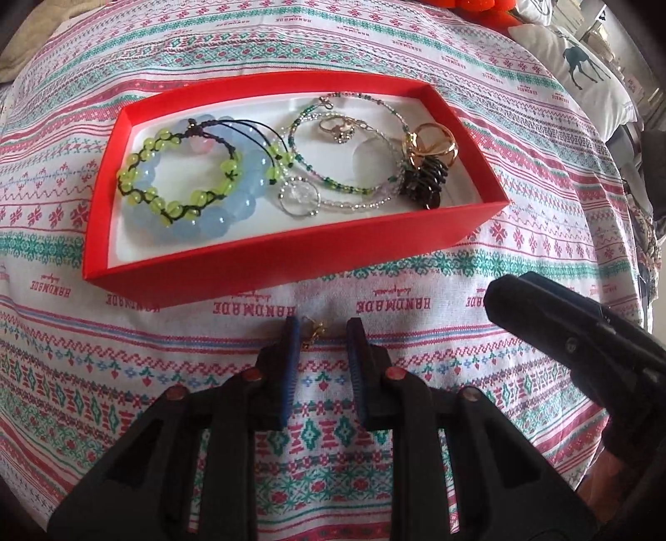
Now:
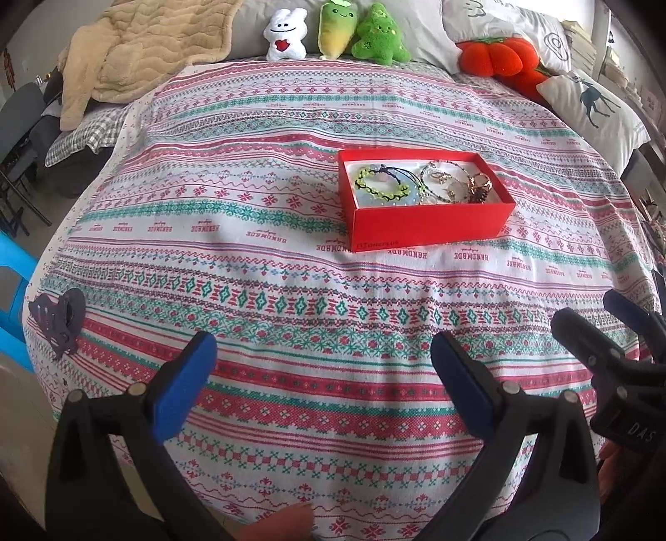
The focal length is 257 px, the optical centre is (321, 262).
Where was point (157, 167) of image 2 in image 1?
out of view
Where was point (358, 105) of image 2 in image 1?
[239, 22]
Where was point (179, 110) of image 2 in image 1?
[41, 79]
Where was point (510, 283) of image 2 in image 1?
[467, 339]
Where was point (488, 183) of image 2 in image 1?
[451, 147]
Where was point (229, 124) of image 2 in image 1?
[64, 88]
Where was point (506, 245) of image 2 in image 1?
[469, 265]
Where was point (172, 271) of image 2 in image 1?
out of view
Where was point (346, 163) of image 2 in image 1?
[139, 127]
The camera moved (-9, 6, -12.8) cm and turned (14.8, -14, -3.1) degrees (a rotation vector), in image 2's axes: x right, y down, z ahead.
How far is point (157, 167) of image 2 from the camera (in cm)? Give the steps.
Match in image 1: out of view, so can't triangulate
Depth by eye ≈ 30.6 cm
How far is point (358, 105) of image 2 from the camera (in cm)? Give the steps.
Match in image 1: (239, 22)
Lens distortion: too large to triangulate
Depth by eye ≈ 38.6 cm
